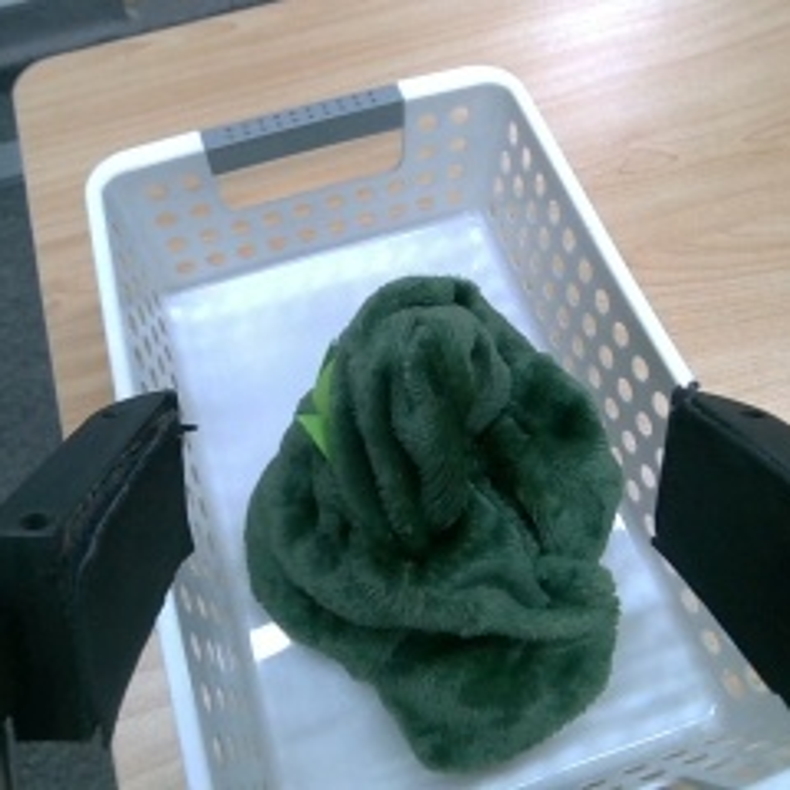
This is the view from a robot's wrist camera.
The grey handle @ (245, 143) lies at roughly 27 centimeters from the camera.
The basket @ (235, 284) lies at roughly 33 centimeters from the camera.
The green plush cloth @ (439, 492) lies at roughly 20 centimeters from the camera.
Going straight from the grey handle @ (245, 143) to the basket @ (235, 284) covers 7 centimeters.
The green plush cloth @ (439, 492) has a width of 13 centimeters.
